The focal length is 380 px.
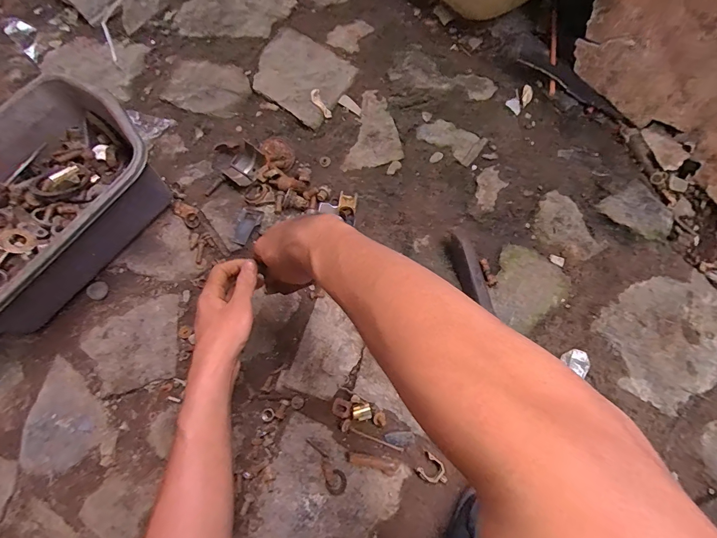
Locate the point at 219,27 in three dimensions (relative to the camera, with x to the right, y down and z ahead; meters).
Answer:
(-0.255, -0.441, 0.688)

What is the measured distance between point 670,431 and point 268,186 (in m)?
0.659

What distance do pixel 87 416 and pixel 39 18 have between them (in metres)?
0.701

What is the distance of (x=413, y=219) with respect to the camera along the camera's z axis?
1.901 ft

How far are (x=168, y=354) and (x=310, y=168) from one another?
0.349 m

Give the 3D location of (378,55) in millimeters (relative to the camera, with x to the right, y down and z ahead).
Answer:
(36, -380, 671)

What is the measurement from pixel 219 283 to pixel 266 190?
8.90 inches

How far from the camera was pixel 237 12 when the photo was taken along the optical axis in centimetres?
68.7

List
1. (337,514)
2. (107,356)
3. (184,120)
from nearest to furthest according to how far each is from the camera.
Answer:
(337,514), (107,356), (184,120)

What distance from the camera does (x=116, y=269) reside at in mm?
558

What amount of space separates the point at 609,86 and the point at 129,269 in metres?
0.822

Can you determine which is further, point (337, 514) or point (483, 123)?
point (483, 123)

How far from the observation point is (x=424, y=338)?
172 mm

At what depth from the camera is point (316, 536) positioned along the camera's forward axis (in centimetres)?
45.8

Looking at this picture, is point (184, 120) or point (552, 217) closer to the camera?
point (552, 217)

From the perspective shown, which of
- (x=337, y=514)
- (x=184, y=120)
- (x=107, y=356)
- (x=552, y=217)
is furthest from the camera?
(x=184, y=120)

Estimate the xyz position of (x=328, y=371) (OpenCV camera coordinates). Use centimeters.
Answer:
(-4.1, 14.0, 51.6)

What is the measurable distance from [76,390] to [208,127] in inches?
17.36

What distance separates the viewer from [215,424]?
1.134 feet

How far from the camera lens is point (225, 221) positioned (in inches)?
23.00

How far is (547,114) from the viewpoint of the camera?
642 millimetres

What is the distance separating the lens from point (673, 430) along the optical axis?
1.618 ft

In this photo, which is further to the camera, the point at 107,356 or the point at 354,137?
the point at 354,137
